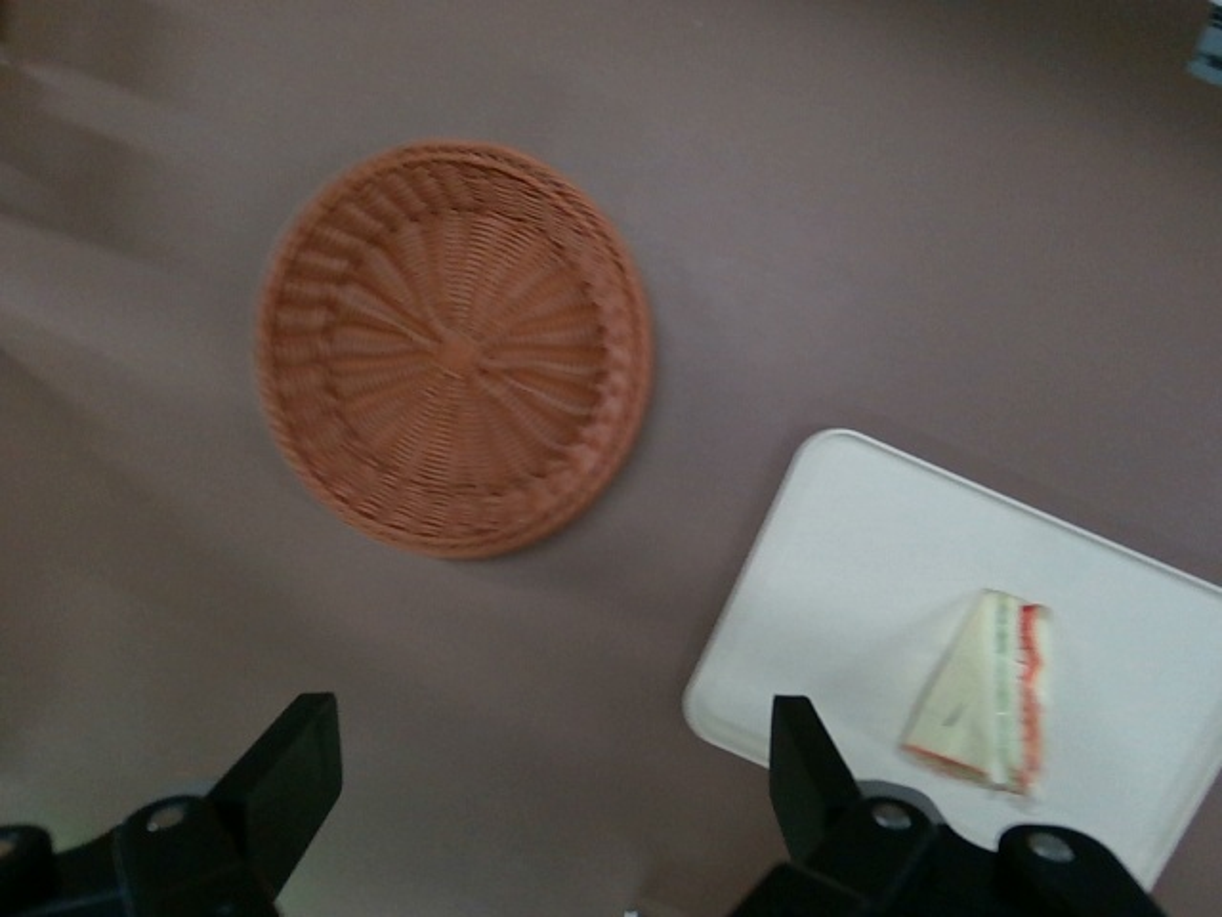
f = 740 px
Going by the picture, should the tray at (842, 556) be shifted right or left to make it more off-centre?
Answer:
right
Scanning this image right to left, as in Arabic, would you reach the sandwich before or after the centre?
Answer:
before
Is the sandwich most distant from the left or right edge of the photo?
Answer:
left
